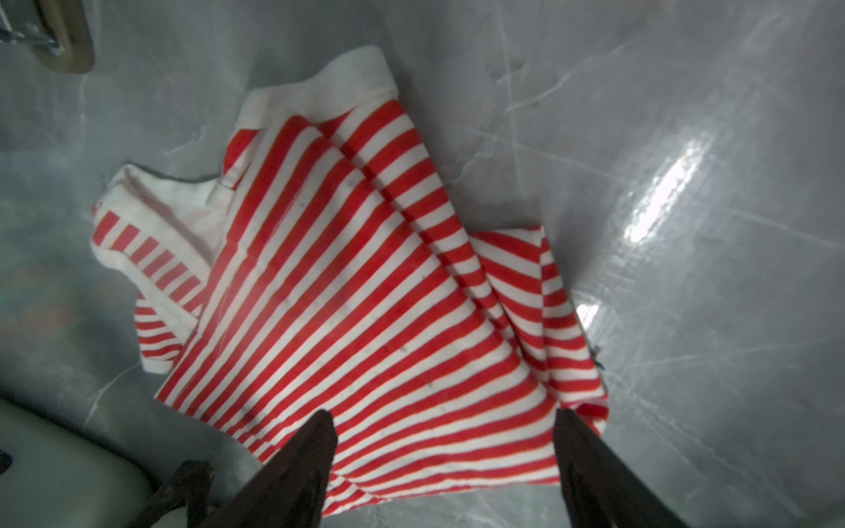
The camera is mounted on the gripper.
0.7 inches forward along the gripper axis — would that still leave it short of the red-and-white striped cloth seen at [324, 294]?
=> Yes
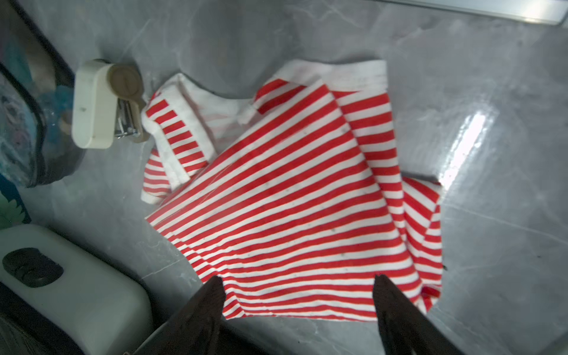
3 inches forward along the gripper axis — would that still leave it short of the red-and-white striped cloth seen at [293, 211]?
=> No
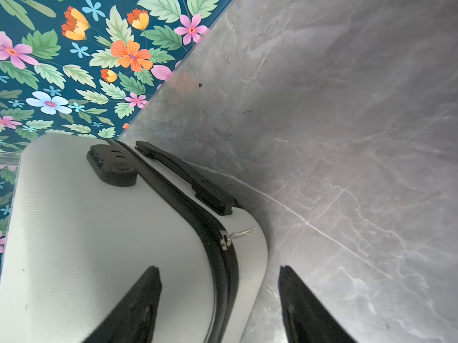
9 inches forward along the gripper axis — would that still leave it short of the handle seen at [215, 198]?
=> No
